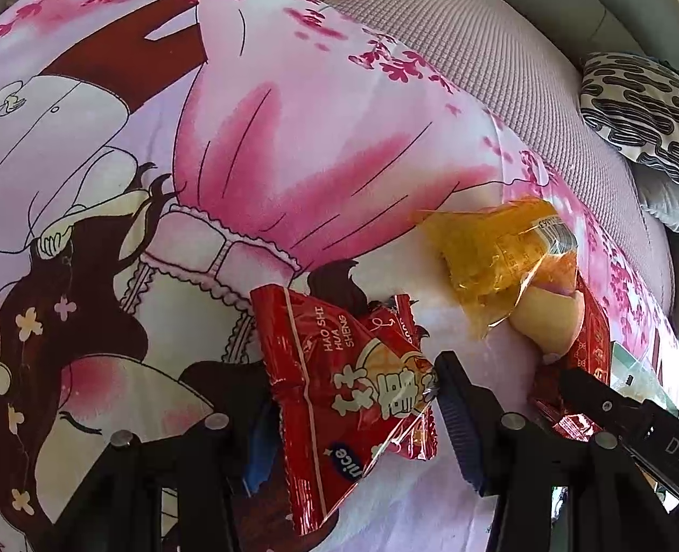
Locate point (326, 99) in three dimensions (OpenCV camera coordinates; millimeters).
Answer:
(-8, -96, 163)

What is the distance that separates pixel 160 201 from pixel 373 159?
0.11m

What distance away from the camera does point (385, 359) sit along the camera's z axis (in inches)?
3.58

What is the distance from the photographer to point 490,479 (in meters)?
0.06

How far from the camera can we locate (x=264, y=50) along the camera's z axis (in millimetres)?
155

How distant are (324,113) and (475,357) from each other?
0.491ft

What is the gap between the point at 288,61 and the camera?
0.525 ft

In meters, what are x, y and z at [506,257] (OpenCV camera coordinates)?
(0.073, -0.008, 0.131)

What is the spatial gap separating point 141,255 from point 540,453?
139 millimetres

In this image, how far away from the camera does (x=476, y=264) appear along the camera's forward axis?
13.6cm

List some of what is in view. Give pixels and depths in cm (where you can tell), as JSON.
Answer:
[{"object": "black-and-white cushion", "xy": [674, 130]}, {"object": "red peanut packet", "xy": [351, 389], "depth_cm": 8.5}, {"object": "pink cartoon blanket", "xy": [254, 146], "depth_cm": 13.7}, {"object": "yellow packet", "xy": [502, 249], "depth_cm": 13.2}]

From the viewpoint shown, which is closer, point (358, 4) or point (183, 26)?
point (183, 26)

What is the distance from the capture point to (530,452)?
6.0 centimetres

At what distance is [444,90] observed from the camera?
211 mm

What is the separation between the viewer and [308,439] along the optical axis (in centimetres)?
7.8

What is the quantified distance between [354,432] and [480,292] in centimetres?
8.9

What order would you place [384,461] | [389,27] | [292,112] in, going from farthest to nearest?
[389,27]
[292,112]
[384,461]
